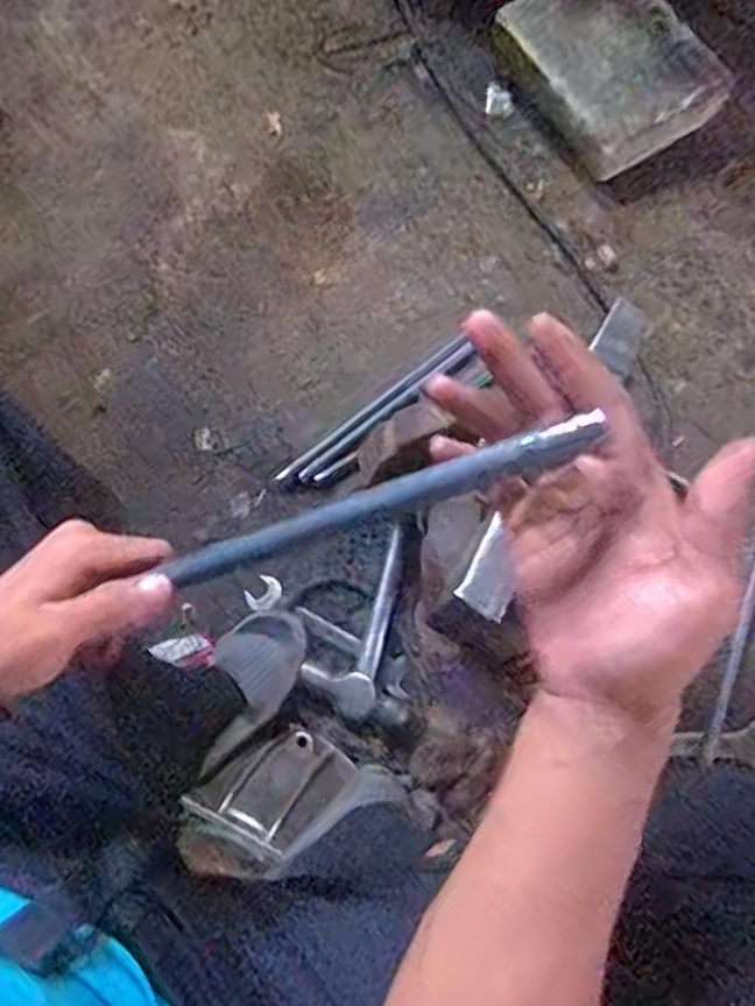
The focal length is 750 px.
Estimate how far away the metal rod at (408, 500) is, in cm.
33.0
